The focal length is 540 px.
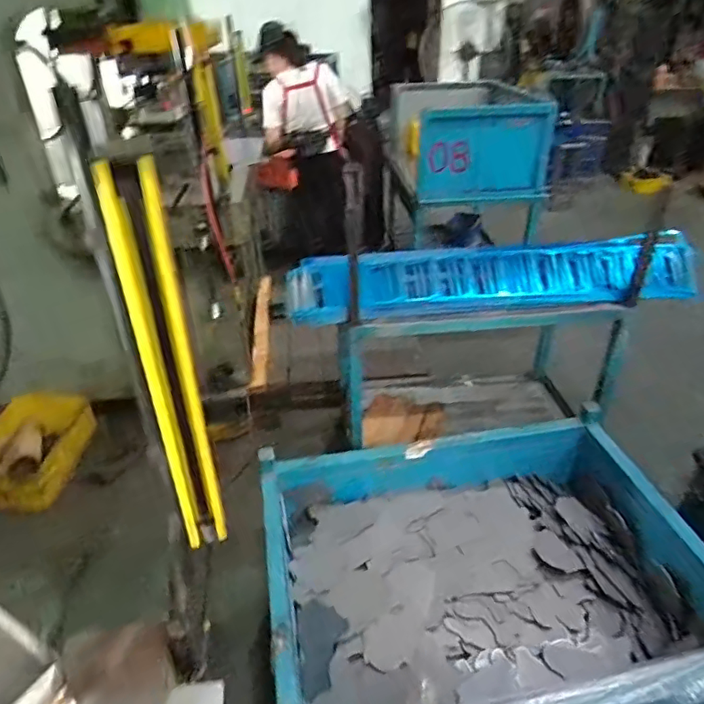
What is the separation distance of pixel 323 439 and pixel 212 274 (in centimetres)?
90.3

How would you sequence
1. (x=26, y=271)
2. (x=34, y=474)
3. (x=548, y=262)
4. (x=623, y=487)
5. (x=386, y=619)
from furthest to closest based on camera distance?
(x=26, y=271) > (x=34, y=474) > (x=548, y=262) > (x=623, y=487) > (x=386, y=619)

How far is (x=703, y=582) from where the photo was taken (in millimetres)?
1228

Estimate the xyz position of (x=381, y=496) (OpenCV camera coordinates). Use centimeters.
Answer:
(8.3, 41.0, 153.2)

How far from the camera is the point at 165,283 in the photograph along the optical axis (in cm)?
52.7

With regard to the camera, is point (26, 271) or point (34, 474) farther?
point (26, 271)

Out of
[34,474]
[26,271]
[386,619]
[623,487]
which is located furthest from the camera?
[26,271]

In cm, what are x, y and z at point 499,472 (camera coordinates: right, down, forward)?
(43.9, 35.9, 161.5)

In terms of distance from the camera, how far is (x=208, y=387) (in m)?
2.399

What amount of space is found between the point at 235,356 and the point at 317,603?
131.6cm

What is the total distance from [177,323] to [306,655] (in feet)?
2.987

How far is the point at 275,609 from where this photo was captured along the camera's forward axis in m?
1.120

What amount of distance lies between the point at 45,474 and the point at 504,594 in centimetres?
186.0

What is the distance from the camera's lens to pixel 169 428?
0.606m

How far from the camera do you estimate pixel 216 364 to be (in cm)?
237.4

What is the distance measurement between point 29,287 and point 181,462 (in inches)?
88.56

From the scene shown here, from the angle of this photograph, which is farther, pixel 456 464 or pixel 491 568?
pixel 456 464

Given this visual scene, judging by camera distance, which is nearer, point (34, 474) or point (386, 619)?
point (386, 619)

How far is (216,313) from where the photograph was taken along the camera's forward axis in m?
2.191

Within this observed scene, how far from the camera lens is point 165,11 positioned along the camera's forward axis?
6.711ft

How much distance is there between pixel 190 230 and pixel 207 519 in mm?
1619

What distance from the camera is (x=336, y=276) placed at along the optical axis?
1651 millimetres

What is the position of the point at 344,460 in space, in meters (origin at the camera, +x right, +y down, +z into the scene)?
(-0.023, 0.308, 1.533)
